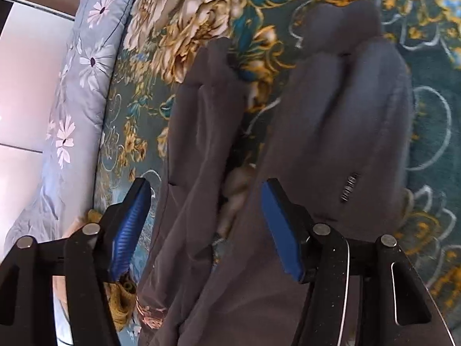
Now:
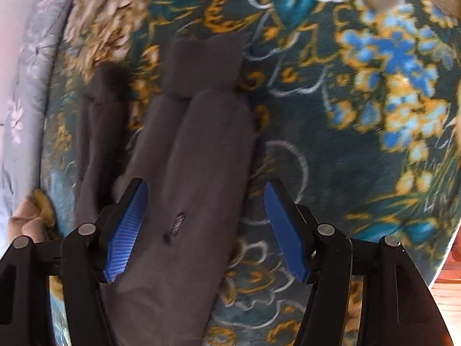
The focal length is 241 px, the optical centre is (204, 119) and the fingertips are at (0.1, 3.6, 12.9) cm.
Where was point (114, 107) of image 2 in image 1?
[237, 85]
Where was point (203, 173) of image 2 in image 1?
[380, 121]
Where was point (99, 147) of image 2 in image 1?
[221, 133]
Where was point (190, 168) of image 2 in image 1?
[365, 120]
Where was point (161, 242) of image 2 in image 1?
[324, 215]
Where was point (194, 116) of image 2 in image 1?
[368, 62]
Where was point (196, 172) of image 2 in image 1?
[372, 122]
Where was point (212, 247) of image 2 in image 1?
[389, 202]
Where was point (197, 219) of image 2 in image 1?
[374, 172]
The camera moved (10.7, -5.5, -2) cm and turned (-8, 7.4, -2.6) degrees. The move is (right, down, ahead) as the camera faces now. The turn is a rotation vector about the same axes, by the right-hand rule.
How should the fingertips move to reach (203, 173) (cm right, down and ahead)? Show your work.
In image 1: (380, 121)
Lens distortion: too large to triangulate
Depth ≈ 17.6 cm
Right of the camera ≈ 0.0 cm
Down from the camera ≈ 4.1 cm
Offset = (right, down, depth) - fingertips = (0.0, 4.1, 17.6) - (0.1, 3.6, 12.9) = (-0.1, 0.5, 4.7) cm
Between the fingers? no
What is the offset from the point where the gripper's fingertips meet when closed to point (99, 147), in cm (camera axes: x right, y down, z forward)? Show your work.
In image 1: (221, 133)
Lens distortion: too large to triangulate
Depth ≈ 25.6 cm
Right of the camera ≈ -12.0 cm
Down from the camera ≈ 3.2 cm
Offset = (right, down, depth) - fingertips = (-12.0, 3.2, 25.6) - (0.1, 3.6, 12.9) = (-12.1, -0.4, 12.7) cm
Between the fingers? no
